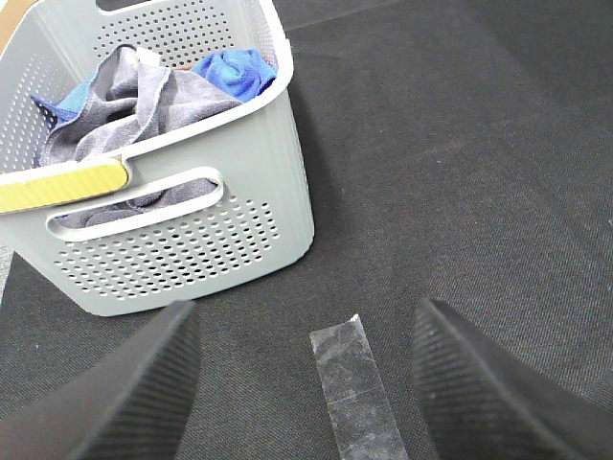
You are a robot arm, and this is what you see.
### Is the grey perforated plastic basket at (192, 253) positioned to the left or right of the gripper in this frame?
left

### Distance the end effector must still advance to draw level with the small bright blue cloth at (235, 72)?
around 43.0 centimeters

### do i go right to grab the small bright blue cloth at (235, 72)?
no

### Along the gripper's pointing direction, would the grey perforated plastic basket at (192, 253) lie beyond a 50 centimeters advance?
no

